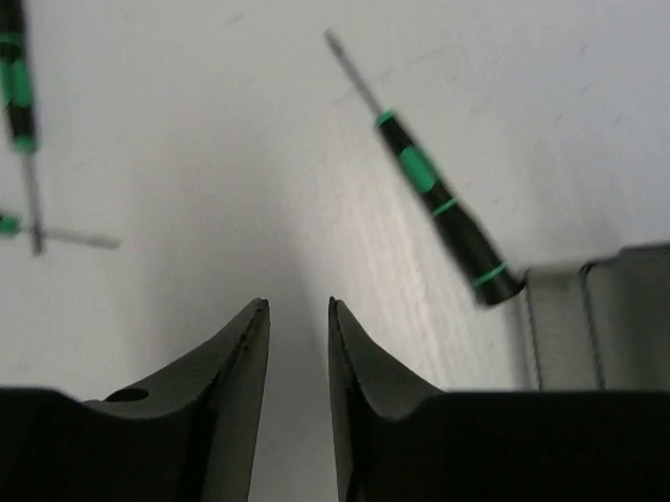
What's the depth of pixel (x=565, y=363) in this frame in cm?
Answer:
18.4
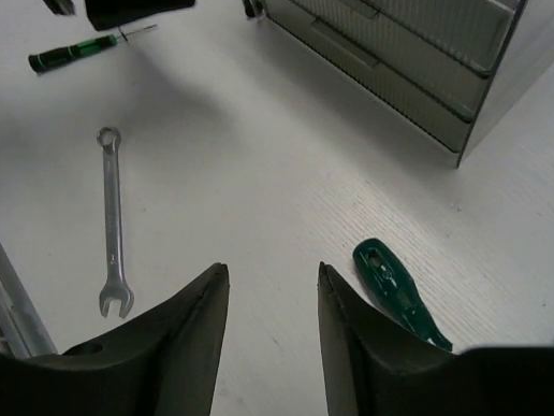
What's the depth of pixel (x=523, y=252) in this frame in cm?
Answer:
30.5
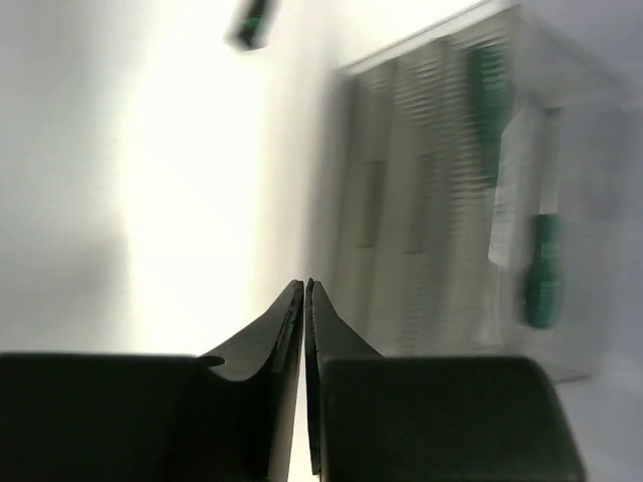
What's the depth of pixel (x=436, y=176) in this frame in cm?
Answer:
28.3
